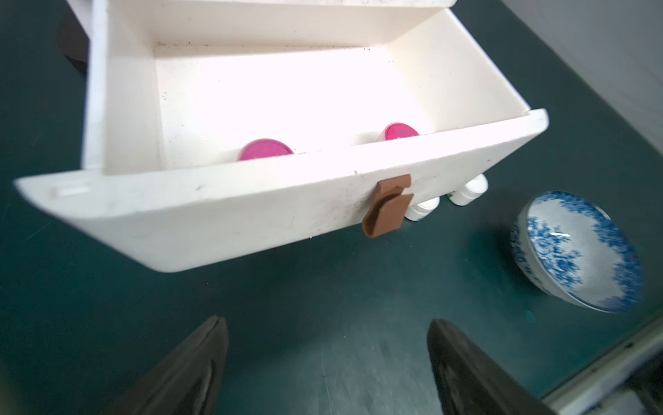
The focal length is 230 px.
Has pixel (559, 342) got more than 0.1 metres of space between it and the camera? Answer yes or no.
yes
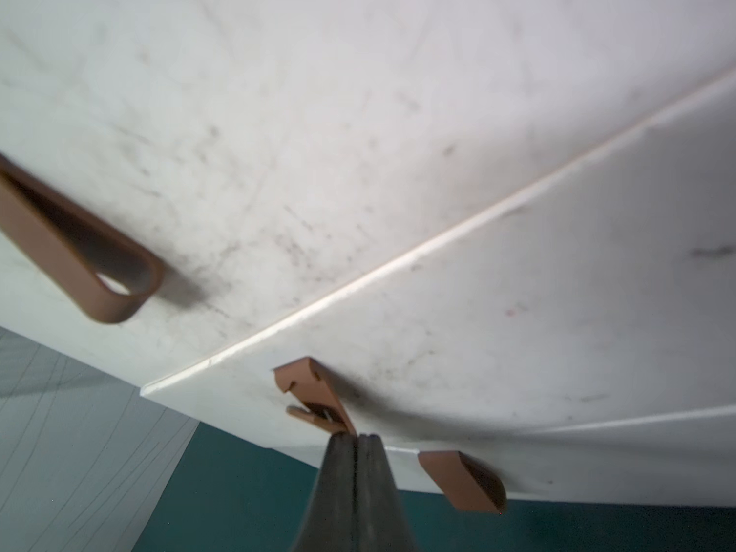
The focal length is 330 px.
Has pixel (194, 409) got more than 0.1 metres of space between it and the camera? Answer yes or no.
yes
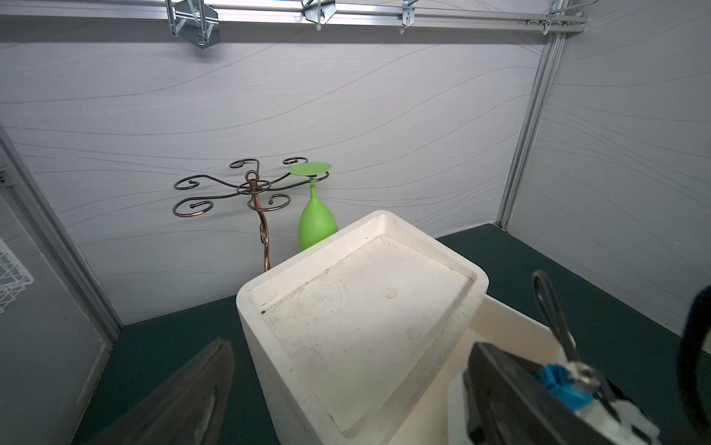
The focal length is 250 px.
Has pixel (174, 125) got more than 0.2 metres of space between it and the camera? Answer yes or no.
yes
